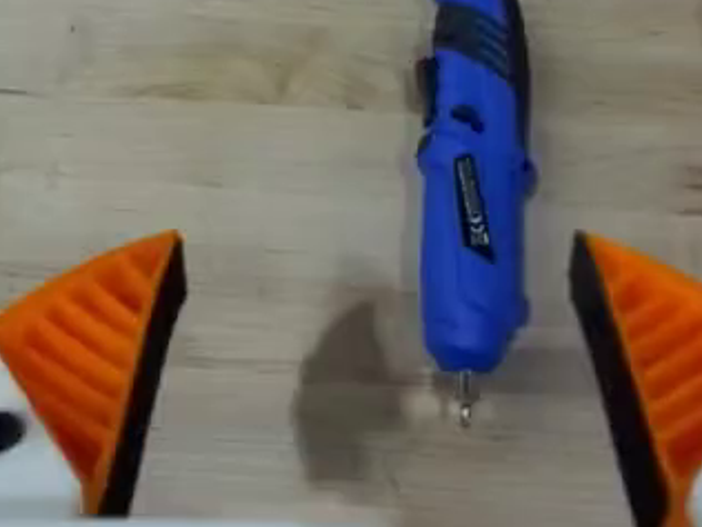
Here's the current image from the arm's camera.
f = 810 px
The Euclidean distance from the point at (374, 194) to the screwdriver @ (469, 165) measures 0.06 m.
The estimated depth of the screwdriver @ (469, 165) from the camera is 0.37 m.
From the lens, the point at (156, 132) is about 0.43 m away.
The camera is separated from the point at (512, 207) by 0.37 m.
The camera's distance to the point at (374, 194) comes out to 0.41 m.
Measured point to point, the point at (554, 454) and the point at (512, 207) are 0.12 m apart.
